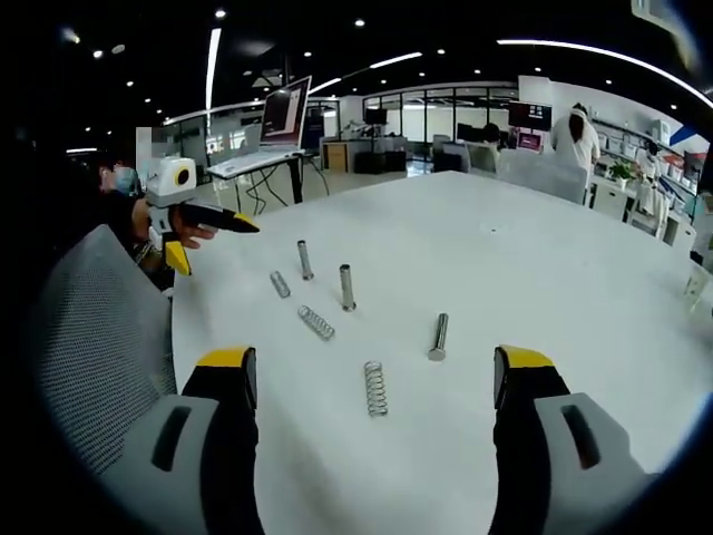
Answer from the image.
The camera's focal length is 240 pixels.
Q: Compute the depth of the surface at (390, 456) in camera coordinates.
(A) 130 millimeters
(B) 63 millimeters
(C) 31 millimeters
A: (A)
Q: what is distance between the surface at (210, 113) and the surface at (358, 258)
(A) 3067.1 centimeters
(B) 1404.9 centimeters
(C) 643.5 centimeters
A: (C)
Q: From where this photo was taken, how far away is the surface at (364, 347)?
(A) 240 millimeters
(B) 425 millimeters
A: (A)
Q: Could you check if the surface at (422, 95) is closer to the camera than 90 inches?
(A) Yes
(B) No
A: (B)
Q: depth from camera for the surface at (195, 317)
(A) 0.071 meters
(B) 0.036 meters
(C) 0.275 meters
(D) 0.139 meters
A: (C)
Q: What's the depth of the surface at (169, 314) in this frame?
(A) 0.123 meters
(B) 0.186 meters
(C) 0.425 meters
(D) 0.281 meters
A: (D)
